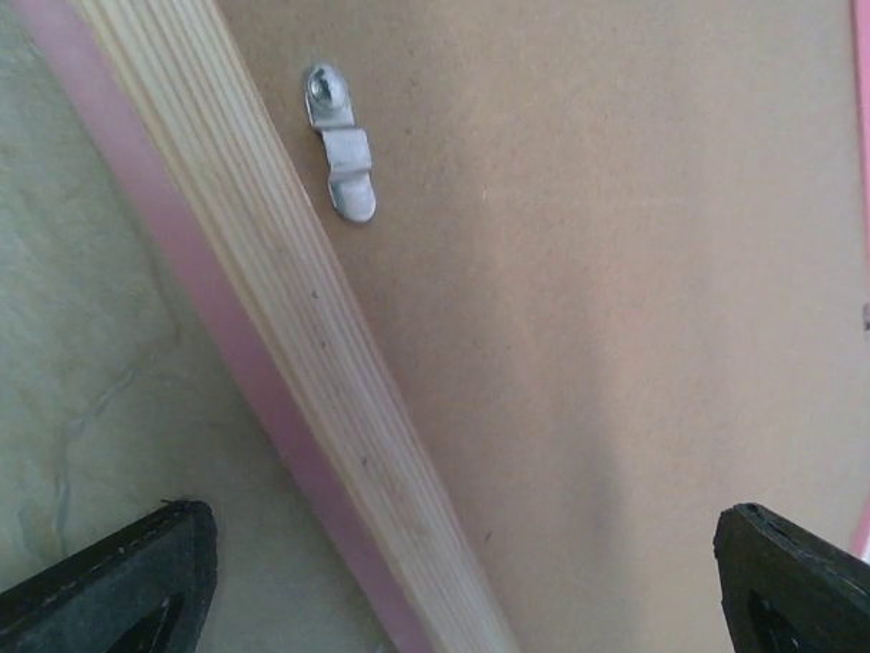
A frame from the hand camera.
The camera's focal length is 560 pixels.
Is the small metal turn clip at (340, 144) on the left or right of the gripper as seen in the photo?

left

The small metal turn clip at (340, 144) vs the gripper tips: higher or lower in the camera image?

higher

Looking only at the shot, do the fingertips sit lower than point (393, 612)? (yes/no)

no

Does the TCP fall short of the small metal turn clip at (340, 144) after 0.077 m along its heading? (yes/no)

no

